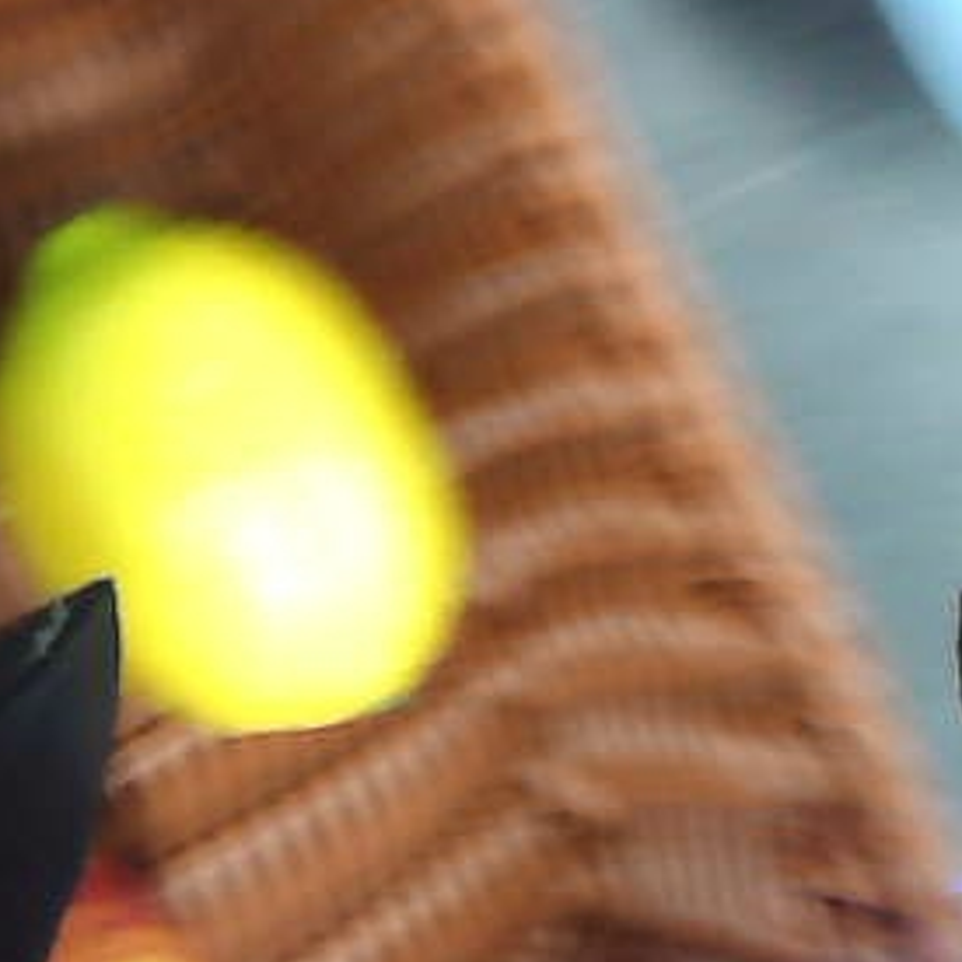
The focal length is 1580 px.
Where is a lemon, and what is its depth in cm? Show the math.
Location: (215, 442)
Endpoints: (89, 211), (343, 718)
Apparent size = √((343 - 89)² + (718 - 211)²) = 567 px
Actual size ≈ 8.0 cm
Distance from the camera = focal length × actual size / apparent size = 1580 × 8.0 / 567 = 22.3 cm
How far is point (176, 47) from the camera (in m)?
0.267
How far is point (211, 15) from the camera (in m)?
0.259
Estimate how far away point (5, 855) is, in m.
0.107
